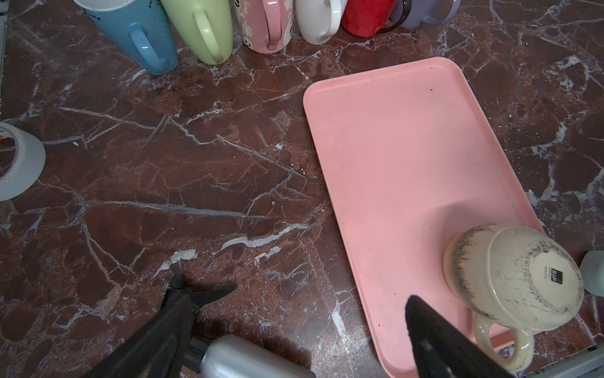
The up/down offset of the handle near x=517, y=363 from the tool axis, in the tool frame, is 14 cm down.
The sideways correction needed to align the end effector with the pink tray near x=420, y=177 is 18 cm right.
In the wrist camera frame, the gripper points at the blue mug near x=133, y=21 by going up.
The beige speckled mug near x=512, y=273 lies roughly 23 cm from the fingertips.
The approach depth from the fingertips to the handle near x=517, y=363 is about 5 cm.
